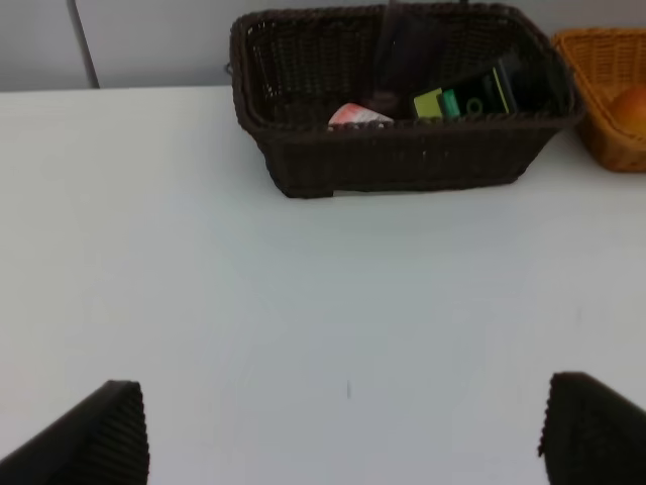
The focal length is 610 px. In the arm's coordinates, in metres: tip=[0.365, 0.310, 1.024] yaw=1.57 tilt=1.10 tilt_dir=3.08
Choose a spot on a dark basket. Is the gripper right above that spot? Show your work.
Dark basket: pixel (404, 163)
Spot straight below the gripper: below the image
Offset right in the image: about 0.097 m
Offset up in the image: about 0.341 m
Image right, in the arm's axes = (cos(yaw), sin(yaw)) = (cos(1.57), sin(1.57)) = (0.001, 1.000)
Image up, in the arm's axes = (-sin(yaw), cos(yaw)) = (-1.000, 0.001)
Move = offset right * image right + offset up * image up = 0.097 * (0.001, 1.000) + 0.341 * (-1.000, 0.001) = (-0.341, 0.097) m
Target = tip + move = (0.365, 0.310) + (-0.341, 0.097) = (0.024, 0.407) m
Distance to move = sqrt((-0.341)^2 + 0.097^2) = 0.355 m
Lined up (within 0.02 m)? 0.355 >= 0.02, so no
